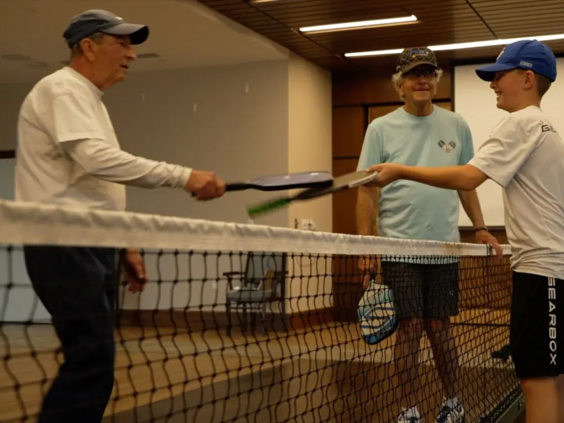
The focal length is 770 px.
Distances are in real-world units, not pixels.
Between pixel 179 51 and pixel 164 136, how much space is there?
1296 millimetres

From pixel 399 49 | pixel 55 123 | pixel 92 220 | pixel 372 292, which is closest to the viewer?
pixel 92 220

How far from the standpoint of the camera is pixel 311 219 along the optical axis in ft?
31.0

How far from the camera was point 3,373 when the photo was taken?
18.7ft

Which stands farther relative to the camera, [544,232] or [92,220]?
[544,232]

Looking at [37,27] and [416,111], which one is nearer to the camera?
[416,111]

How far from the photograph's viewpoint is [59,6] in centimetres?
687

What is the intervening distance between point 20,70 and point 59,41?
60.3 inches

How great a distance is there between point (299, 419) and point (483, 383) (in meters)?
1.15

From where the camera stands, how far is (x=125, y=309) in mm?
9443

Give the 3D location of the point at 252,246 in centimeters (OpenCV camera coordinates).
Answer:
(-8, 9, 208)

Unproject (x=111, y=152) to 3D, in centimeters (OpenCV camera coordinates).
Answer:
(-50, -17, 224)

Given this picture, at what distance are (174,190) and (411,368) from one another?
6.50 m

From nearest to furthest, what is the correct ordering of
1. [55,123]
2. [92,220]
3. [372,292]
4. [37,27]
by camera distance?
[92,220]
[55,123]
[372,292]
[37,27]

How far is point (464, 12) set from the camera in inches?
296

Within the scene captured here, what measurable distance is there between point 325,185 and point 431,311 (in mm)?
1023

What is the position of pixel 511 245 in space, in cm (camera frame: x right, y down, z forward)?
(78, 12, 262)

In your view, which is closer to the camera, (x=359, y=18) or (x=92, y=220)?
(x=92, y=220)

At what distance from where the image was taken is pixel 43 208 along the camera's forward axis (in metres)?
1.45

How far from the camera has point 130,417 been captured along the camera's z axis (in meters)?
3.87

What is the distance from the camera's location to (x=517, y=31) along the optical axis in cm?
823

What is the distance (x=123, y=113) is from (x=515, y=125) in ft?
25.3

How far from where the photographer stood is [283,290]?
287 inches
